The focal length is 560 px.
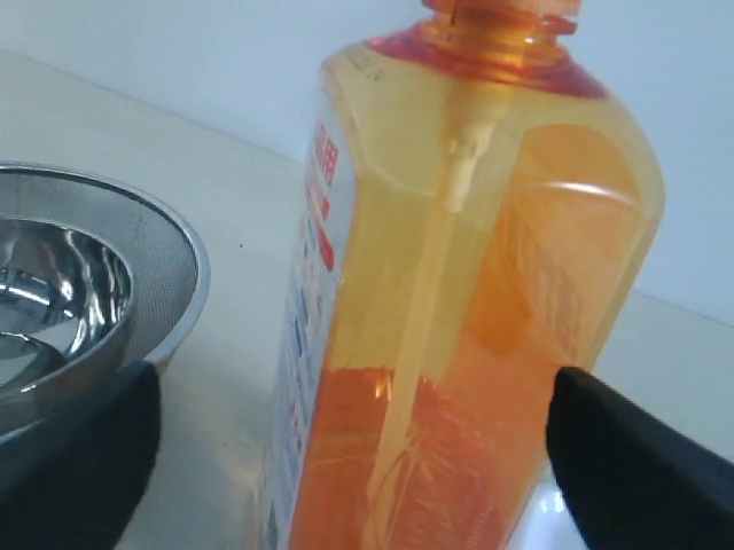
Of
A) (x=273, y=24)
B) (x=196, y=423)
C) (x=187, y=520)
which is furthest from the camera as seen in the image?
(x=273, y=24)

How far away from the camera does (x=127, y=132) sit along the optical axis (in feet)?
2.053

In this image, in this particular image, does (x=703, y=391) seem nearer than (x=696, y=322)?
Yes

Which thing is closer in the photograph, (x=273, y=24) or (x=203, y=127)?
(x=273, y=24)

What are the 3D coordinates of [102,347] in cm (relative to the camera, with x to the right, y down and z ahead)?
(-10.3, 3.8, 22.3)

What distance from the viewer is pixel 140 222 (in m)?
0.306

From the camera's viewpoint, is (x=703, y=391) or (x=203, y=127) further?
(x=203, y=127)

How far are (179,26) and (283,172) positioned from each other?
0.200 metres

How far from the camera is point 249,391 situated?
0.322 meters

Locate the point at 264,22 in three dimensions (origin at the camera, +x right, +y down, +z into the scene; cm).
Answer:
(-10.2, -23.3, 57.7)

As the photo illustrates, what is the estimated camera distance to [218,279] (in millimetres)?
414

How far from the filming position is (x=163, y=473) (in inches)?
10.48

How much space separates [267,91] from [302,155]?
0.076 m

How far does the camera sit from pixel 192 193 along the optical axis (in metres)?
0.527

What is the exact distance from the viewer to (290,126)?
0.617 m

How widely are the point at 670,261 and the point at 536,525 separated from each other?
30.8cm

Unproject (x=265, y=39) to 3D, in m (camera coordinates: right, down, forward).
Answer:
(-0.103, -0.218, 0.585)

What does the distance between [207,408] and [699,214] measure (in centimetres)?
41.1

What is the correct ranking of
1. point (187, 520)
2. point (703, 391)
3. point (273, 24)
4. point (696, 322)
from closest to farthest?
point (187, 520)
point (703, 391)
point (696, 322)
point (273, 24)

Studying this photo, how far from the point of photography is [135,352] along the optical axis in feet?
0.762

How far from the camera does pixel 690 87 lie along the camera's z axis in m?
0.435

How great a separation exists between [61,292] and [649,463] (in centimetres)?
26.9

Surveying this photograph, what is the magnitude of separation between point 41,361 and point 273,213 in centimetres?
29.1
